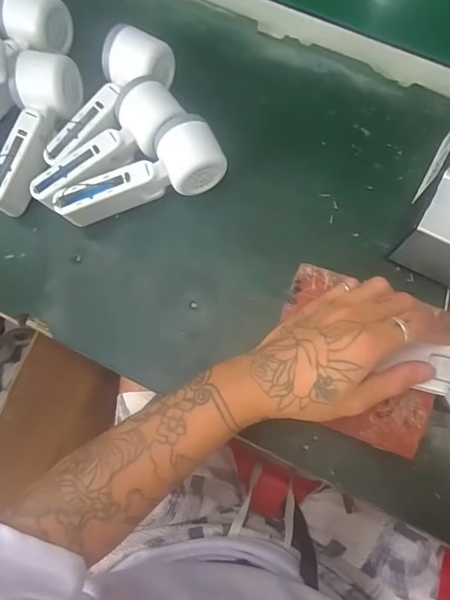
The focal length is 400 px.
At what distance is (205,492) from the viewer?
1.675 feet

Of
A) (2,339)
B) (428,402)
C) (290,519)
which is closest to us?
(428,402)

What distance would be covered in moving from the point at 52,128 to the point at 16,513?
1.176 feet

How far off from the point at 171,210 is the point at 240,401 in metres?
0.221

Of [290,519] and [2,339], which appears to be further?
[2,339]

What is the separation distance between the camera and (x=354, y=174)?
422mm

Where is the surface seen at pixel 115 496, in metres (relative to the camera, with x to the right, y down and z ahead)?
(-0.079, 0.143, 0.288)

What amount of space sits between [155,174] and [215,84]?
0.134 metres

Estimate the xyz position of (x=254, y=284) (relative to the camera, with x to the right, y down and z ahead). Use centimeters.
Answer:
(3.0, -1.5, 40.5)

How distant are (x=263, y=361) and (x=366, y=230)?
19.4cm

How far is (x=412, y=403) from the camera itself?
0.329 metres

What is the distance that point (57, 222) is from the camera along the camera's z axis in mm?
433

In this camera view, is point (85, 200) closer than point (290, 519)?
Yes

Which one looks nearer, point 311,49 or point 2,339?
point 311,49

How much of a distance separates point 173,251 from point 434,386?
10.58 inches

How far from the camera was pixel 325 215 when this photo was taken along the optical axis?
0.413 m

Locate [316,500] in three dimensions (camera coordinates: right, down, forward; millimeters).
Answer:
(132, 289, 555)

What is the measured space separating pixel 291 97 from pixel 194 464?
1.250ft

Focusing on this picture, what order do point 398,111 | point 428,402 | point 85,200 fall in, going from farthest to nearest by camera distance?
point 398,111
point 85,200
point 428,402

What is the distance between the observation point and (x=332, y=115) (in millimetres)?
436

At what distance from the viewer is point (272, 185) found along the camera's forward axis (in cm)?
42.3

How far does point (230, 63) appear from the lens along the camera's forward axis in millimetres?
449

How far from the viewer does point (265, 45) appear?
45.0 cm
